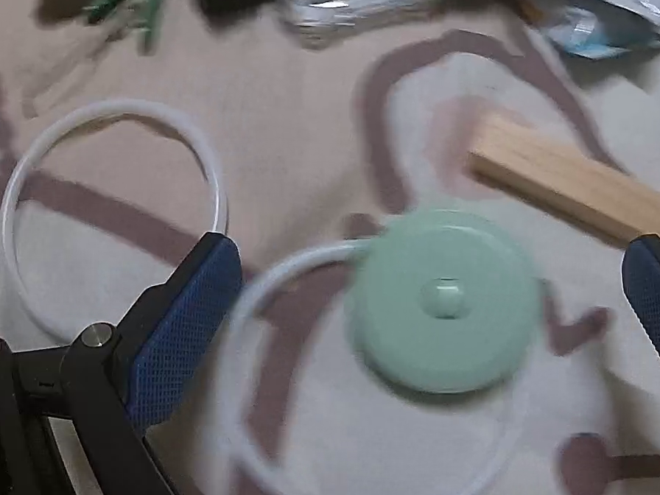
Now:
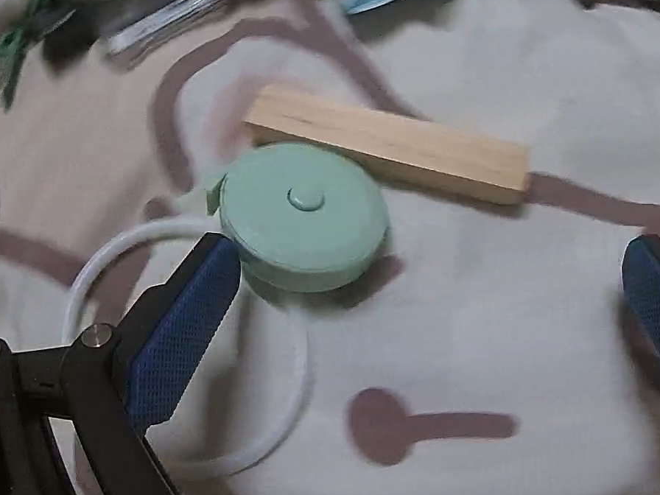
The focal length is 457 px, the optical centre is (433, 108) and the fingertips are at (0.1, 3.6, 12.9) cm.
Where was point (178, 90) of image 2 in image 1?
[387, 91]
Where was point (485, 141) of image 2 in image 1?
out of view
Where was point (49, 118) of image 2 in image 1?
[213, 82]
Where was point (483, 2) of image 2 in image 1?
out of view
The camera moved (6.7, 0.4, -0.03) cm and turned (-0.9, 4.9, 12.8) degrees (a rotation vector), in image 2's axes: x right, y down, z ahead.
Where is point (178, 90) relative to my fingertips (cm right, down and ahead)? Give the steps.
Match in image 1: (387, 91)
Lens distortion: too large to triangulate
Estimated depth ≈ 15.6 cm
Right of the camera ≈ -9.8 cm
Down from the camera ≈ -0.7 cm
Offset = (right, down, depth) - fingertips = (-9.8, -0.7, 15.6) - (0.1, 3.6, 12.9) = (-9.9, -4.3, 2.7) cm
Would the fingertips close on that exact spot? no
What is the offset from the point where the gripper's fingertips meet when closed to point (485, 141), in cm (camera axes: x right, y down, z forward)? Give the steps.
Match in image 1: out of view, so can't triangulate
Estimated depth ≈ 14.7 cm
Right of the camera = (x - centre x) × depth / focal length = (485 - 433) × 14.7 / 457 = 1.7 cm
Down from the camera = (y - centre y) × depth / focal length = (141 - 108) × 14.7 / 457 = 1.1 cm
Offset = (right, down, depth) - fingertips = (1.7, 1.1, 14.7) - (0.1, 3.6, 12.9) = (1.6, -2.5, 1.8) cm
Would the fingertips close on that exact spot? no
